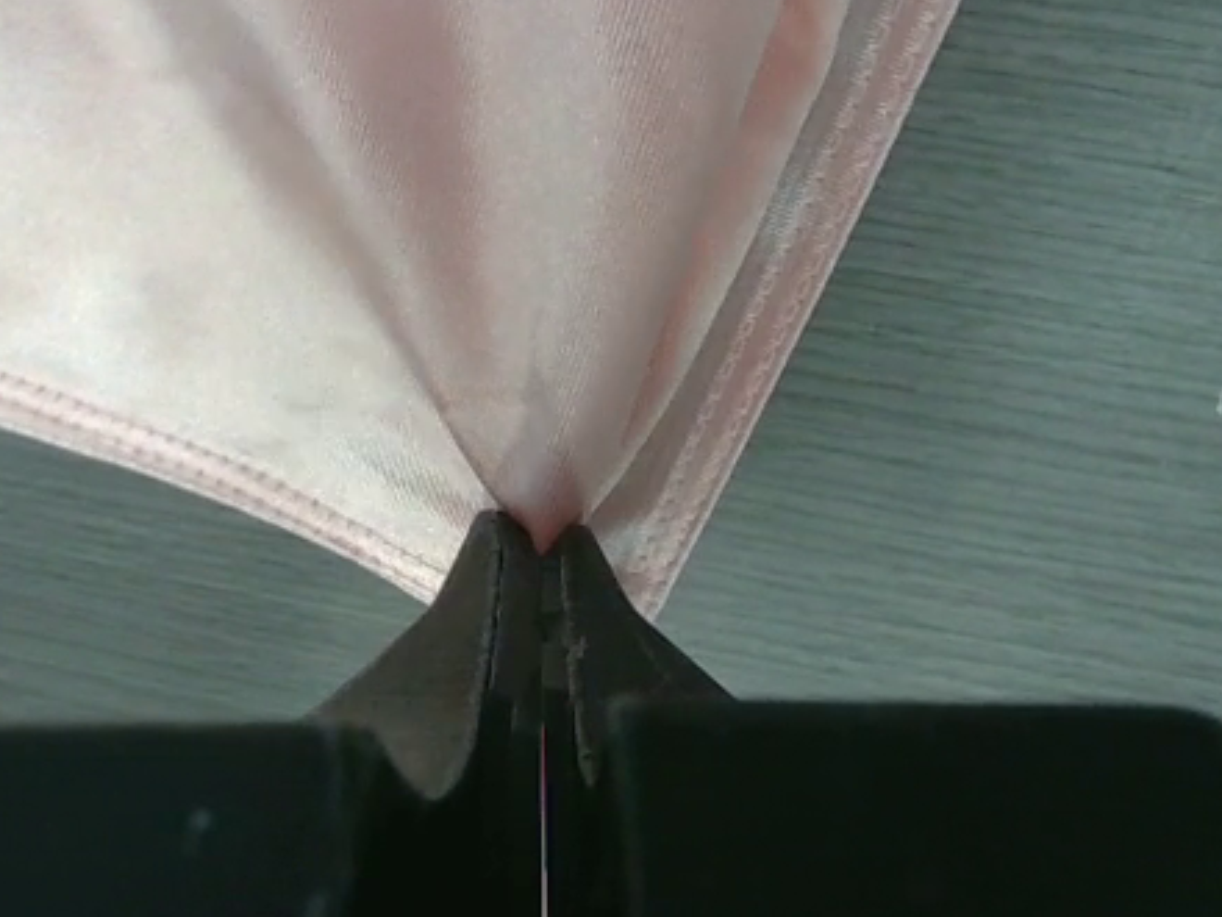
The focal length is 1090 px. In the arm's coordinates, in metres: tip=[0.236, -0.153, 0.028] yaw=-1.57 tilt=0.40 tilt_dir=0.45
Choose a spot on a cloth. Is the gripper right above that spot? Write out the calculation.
Cloth: at (356, 140)
Spot straight below the gripper: (560, 477)
Offset right in the image ≈ -0.026 m
Offset up in the image ≈ 0.051 m
Image right, in the arm's axes = (cos(yaw), sin(yaw)) = (cos(-1.57), sin(-1.57)) = (0.001, -1.000)
Image up, in the arm's axes = (-sin(yaw), cos(yaw)) = (1.000, 0.001)
Move = offset right * image right + offset up * image up = -0.026 * (0.001, -1.000) + 0.051 * (1.000, 0.001) = (0.051, 0.026) m
Goal = tip + move = (0.236, -0.153) + (0.051, 0.026) = (0.287, -0.127) m
Distance to move = sqrt(0.051^2 + 0.026^2) = 0.057 m
Lined up (within 0.02 m)? 0.057 >= 0.02, so no
